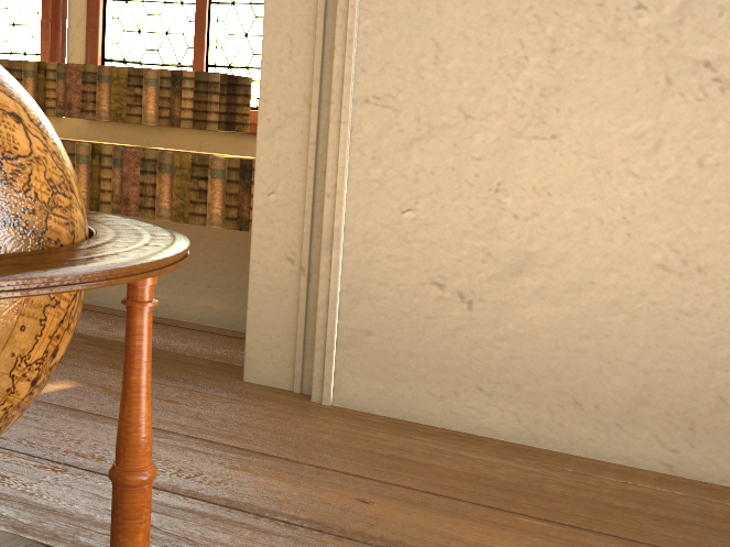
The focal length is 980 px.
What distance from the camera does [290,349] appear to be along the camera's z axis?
4.53 meters

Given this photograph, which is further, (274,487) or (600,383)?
(600,383)

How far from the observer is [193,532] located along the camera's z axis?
9.65 ft

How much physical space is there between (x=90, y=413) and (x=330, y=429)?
0.97m

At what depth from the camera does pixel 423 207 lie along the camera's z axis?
4057 millimetres

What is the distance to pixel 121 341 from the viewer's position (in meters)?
5.31

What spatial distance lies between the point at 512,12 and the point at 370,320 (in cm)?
141

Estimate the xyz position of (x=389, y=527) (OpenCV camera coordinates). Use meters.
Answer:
(0.08, 0.79, 3.05)

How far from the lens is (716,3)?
11.3ft

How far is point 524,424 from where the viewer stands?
395 cm

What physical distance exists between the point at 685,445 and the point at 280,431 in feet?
5.20

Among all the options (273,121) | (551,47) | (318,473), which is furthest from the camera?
(273,121)

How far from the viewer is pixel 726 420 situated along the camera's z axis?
3571 millimetres

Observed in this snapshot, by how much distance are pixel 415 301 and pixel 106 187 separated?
2.03 m

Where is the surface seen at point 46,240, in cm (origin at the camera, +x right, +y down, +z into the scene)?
(-53, -5, 167)

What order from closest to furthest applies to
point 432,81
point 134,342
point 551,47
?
point 134,342, point 551,47, point 432,81

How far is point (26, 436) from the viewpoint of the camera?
371cm

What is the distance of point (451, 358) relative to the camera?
13.3 ft

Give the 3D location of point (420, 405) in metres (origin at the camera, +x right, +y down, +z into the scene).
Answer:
(0.24, 0.56, 4.15)

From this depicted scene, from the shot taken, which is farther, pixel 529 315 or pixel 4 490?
pixel 529 315

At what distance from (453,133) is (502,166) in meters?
0.25

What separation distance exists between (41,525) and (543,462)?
1.82 metres

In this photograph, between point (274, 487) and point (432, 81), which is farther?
point (432, 81)
